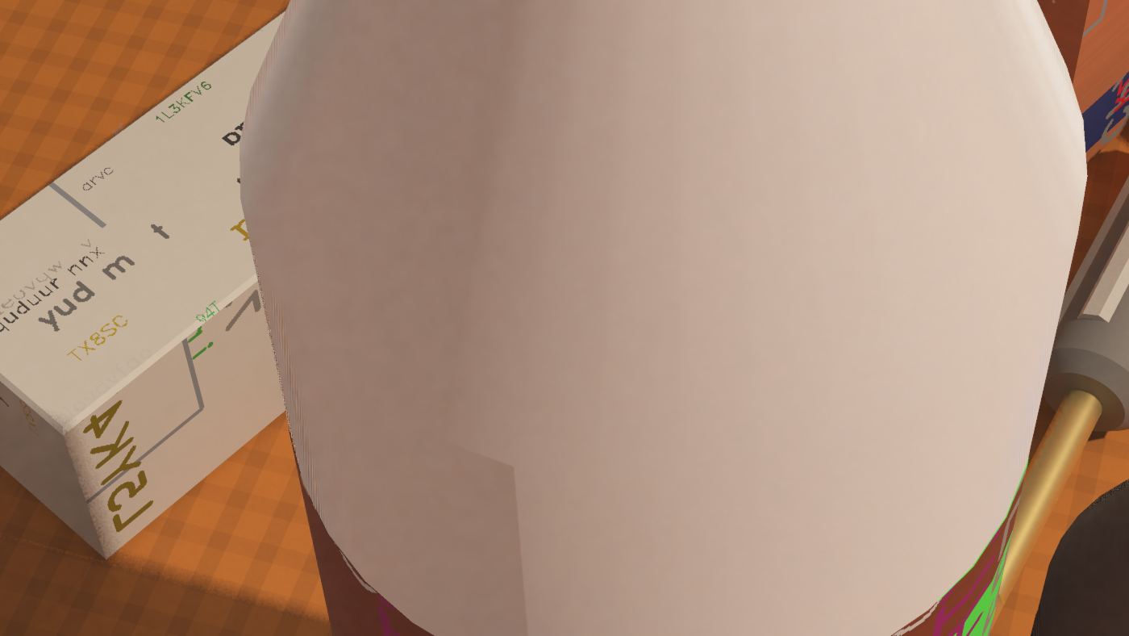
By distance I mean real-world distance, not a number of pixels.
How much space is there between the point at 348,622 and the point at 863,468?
0.070 meters

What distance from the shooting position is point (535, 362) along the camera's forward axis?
0.619 feet

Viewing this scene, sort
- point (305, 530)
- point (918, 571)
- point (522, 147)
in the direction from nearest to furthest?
point (522, 147) → point (918, 571) → point (305, 530)

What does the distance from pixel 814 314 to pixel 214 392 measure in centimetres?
23.2

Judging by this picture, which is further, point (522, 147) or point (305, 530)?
point (305, 530)

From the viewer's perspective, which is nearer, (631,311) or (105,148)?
(631,311)

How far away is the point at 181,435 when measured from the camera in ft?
1.325

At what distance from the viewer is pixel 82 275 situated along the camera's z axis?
1.299 feet

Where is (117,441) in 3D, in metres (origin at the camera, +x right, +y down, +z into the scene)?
(-0.073, 0.020, 0.390)

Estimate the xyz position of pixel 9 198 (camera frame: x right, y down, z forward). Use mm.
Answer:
(-106, -23, 458)

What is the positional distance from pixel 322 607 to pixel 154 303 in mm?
58

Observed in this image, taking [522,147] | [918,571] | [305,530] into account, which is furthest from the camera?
[305,530]

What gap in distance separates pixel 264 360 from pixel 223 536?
0.031 metres

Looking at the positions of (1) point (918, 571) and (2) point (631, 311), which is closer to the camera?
(2) point (631, 311)

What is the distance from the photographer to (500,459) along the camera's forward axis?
0.637ft

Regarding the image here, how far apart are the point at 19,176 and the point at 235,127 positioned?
0.067 m

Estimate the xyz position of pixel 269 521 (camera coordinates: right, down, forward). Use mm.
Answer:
(-51, 35, 412)

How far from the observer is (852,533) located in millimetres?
205

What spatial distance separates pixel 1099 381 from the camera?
1.320 ft

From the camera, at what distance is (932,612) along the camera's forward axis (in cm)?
22.7

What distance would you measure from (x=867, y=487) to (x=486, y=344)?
0.035 metres

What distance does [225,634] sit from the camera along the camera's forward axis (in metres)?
0.399

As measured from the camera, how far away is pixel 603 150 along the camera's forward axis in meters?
0.178
